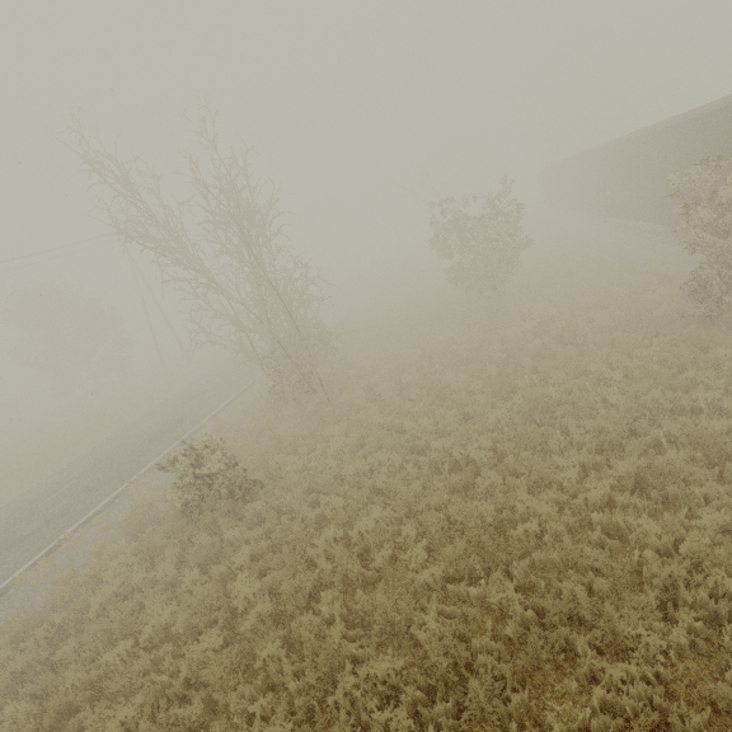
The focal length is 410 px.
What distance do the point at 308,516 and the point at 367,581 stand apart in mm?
2434

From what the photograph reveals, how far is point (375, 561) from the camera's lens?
22.5 ft

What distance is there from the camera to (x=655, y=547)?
5.88 metres

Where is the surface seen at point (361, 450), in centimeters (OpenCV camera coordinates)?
(-14, 236, 1116)

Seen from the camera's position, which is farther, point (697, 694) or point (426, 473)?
point (426, 473)

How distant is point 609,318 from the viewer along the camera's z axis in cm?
1390

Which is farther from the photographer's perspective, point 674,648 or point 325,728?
point 325,728

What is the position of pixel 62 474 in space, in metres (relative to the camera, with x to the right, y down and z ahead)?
(-13.40, 4.83, 17.40)

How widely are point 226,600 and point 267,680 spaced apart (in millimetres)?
1994

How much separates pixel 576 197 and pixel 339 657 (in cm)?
3449

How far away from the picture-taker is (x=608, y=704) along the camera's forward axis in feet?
14.7

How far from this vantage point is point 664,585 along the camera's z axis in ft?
17.6

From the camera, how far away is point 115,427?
2301 centimetres

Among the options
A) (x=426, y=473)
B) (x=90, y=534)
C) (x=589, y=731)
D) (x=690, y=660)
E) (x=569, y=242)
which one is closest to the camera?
(x=589, y=731)

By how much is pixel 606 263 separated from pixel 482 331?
331 inches

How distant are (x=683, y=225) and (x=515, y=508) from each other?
8475 millimetres

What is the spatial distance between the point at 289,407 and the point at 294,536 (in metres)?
8.33

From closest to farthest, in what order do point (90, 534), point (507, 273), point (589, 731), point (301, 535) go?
point (589, 731), point (301, 535), point (90, 534), point (507, 273)

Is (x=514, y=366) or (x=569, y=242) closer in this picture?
(x=514, y=366)

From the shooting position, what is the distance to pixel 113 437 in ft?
67.0

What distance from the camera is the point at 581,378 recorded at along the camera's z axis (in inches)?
452

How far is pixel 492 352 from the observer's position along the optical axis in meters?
13.7
